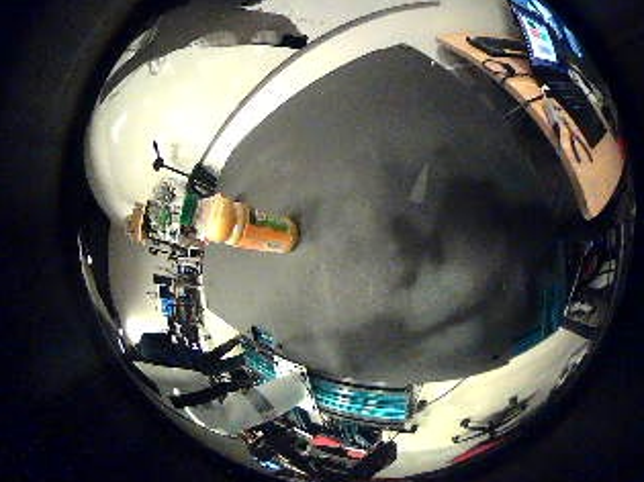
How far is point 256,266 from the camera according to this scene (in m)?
0.386

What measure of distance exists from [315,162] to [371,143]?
0.131m

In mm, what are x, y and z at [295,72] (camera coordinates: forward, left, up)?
(401, 157, 676)

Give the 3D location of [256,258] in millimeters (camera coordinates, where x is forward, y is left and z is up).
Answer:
(391, 165, -48)

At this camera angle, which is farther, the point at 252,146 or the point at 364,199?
the point at 252,146

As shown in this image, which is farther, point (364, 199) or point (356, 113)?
point (356, 113)

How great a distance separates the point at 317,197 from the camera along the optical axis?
0.291 metres

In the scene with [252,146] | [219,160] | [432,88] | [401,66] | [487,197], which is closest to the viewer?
[487,197]

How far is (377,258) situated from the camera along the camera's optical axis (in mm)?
207

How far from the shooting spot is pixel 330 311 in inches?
9.55

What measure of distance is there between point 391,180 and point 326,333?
0.265 m

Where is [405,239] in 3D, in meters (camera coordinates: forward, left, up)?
(0.185, -0.109, -0.002)

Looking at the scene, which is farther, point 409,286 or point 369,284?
point 369,284

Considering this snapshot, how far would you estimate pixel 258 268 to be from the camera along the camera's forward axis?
379mm

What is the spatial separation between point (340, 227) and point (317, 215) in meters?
0.056

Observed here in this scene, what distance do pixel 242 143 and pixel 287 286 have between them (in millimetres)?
865

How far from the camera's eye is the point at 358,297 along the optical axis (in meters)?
0.217

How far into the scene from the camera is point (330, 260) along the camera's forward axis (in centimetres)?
25.4

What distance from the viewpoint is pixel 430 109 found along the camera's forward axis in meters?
0.165

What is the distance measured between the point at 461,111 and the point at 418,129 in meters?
0.095

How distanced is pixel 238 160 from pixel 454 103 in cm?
89.7

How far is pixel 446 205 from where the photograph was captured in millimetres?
154

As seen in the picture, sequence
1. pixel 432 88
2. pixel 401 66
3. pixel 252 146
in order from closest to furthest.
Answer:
pixel 432 88 < pixel 401 66 < pixel 252 146
